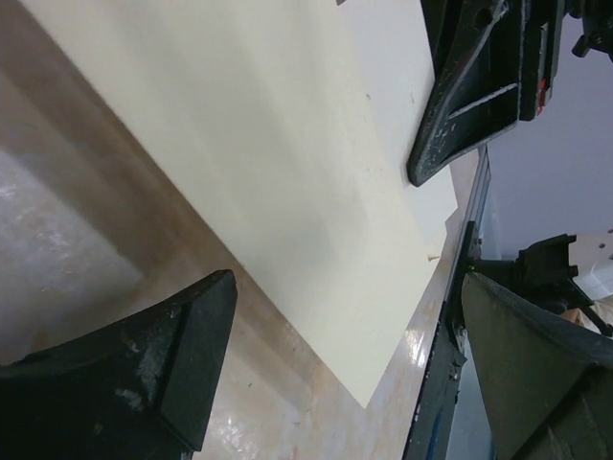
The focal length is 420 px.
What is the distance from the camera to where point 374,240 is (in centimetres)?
19.5

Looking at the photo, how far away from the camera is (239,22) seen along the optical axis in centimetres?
11.6

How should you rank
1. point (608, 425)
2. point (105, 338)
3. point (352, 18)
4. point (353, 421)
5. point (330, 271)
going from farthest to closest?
point (353, 421) → point (330, 271) → point (352, 18) → point (105, 338) → point (608, 425)

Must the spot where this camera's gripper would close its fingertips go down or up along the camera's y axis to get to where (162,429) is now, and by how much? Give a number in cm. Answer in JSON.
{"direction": "down", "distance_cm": 2.6}

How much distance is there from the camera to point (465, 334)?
520mm

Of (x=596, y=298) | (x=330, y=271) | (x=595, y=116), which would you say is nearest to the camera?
(x=330, y=271)

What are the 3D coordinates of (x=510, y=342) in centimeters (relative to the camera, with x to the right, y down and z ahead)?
(5.1, 2.8, 9.9)

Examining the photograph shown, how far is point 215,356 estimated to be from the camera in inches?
5.18

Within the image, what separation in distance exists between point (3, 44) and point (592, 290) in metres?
0.519

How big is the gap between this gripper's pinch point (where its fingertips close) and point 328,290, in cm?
3.2

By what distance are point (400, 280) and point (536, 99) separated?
0.123 meters

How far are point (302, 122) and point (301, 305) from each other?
0.072 m

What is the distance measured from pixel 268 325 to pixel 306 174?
0.088m

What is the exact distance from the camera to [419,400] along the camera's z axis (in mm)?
399

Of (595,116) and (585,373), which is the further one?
(595,116)

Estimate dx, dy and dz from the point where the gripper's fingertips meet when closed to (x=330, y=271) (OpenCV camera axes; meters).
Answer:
(-0.004, -0.002, 0.028)

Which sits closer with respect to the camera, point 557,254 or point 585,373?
point 585,373

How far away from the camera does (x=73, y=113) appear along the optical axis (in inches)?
5.09

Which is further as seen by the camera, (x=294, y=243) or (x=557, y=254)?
(x=557, y=254)

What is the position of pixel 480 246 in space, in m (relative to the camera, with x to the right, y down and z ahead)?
(0.274, 0.026, 0.628)

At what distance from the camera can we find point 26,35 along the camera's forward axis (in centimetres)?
11.9

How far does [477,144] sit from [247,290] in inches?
5.59

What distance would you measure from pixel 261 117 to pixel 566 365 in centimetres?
10.3

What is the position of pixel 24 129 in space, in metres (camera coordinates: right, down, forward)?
(-0.076, -0.027, 0.118)

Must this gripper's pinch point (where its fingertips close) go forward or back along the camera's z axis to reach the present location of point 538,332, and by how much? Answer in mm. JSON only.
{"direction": "back", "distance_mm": 64}

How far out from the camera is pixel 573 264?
43.3 cm

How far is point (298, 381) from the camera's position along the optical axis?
226mm
